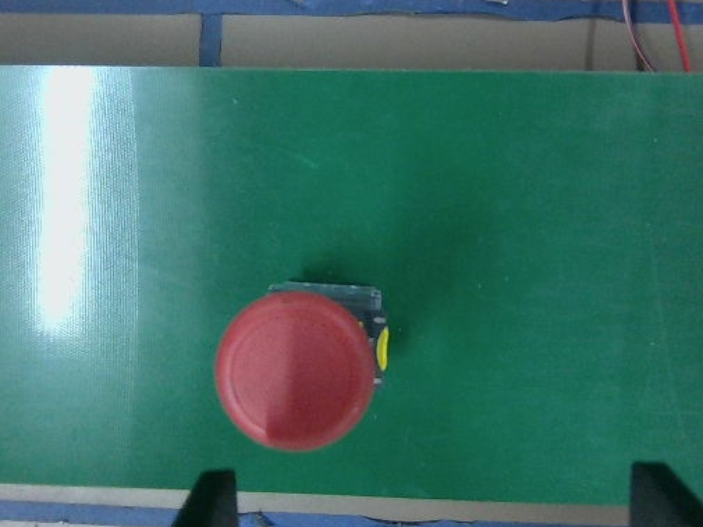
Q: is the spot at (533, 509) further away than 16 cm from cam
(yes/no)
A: yes
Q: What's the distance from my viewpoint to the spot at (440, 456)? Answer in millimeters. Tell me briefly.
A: The spot at (440, 456) has a depth from the camera of 226 mm.
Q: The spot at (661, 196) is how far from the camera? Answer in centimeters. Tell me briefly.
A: The estimated depth of the spot at (661, 196) from the camera is 21 cm.
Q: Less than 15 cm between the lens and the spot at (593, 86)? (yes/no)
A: no
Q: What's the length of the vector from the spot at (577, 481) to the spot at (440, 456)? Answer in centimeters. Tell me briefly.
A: Going straight from the spot at (577, 481) to the spot at (440, 456) covers 5 cm.
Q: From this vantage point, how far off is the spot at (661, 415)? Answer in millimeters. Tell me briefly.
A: The distance from the camera to the spot at (661, 415) is 220 mm.
